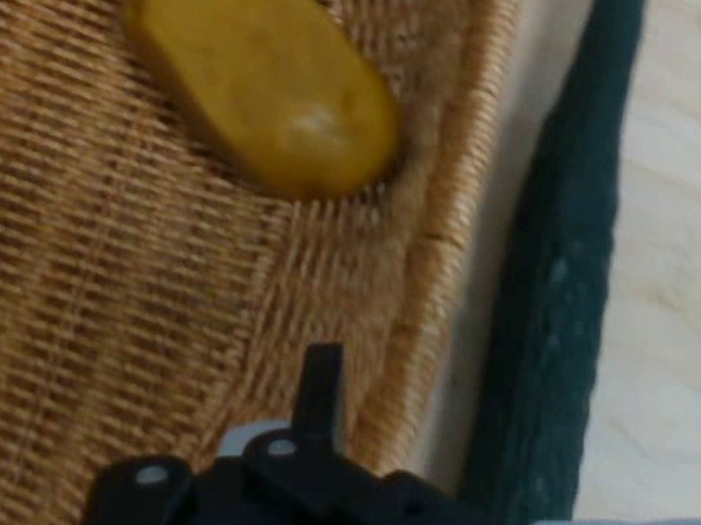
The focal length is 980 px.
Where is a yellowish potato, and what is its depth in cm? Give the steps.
Location: (264, 61)
Edge pixels: (194, 127), (328, 13)
Size in pixels = √((328 - 194)² + (127 - 13)²) = 176 px
True size ≈ 5.3 cm
Distance from the camera = focal length · true size / size in pixels = 980 · 5.3 / 176 = 29.5 cm
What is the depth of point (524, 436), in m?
0.29
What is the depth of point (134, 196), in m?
0.32
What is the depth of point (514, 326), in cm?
31.1
